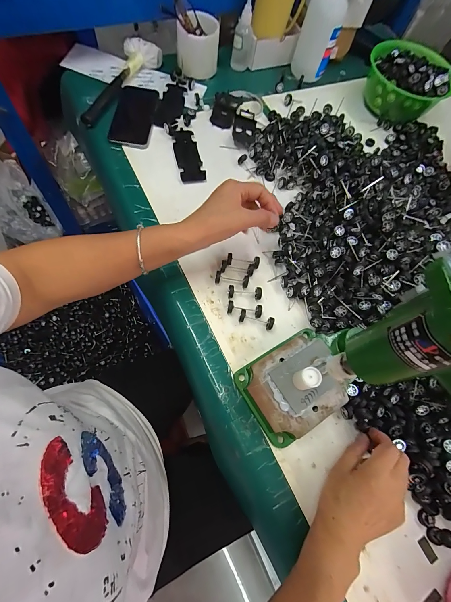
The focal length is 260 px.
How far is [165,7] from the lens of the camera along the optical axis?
57.7 cm

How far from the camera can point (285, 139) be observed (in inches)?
22.55

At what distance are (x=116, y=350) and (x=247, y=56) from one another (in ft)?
3.05

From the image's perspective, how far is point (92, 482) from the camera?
0.23 meters

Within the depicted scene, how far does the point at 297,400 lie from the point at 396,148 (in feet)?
2.01

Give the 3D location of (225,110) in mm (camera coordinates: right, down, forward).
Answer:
(-4, -391, 598)

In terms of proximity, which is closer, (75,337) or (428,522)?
(428,522)

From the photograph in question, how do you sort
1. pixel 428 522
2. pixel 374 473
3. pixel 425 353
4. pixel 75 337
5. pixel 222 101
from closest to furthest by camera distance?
pixel 425 353 < pixel 374 473 < pixel 428 522 < pixel 222 101 < pixel 75 337

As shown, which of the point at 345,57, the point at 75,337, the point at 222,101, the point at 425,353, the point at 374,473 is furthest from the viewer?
the point at 75,337

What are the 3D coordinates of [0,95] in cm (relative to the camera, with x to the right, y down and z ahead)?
(-45.7, -40.8, 56.1)

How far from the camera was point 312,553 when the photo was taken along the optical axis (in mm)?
265

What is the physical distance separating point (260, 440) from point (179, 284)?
0.851ft

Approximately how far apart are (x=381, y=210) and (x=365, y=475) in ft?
1.27

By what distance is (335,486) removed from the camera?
0.976 feet

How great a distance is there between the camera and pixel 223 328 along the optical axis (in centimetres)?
40.4

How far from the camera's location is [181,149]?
53.9 cm

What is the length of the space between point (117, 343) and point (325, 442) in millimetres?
832

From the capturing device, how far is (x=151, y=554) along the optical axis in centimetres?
34.2

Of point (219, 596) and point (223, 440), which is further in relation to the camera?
point (219, 596)

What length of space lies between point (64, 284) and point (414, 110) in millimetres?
790

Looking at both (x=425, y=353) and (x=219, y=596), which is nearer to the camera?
(x=425, y=353)

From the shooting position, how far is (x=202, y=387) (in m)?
0.40

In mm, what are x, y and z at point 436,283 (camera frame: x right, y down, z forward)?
(114, -8, 150)
